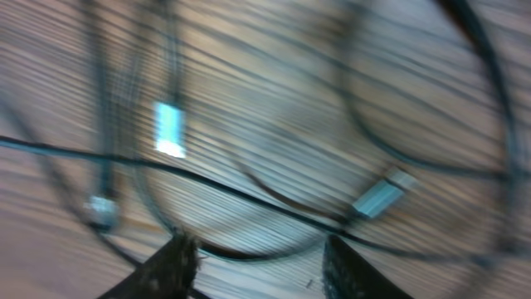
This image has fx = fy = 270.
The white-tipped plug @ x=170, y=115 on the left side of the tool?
yes
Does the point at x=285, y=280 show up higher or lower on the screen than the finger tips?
lower
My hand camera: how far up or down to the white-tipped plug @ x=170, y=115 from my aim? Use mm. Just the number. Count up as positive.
29
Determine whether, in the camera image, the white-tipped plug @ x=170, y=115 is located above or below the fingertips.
above
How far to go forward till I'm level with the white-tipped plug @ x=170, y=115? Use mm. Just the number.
62
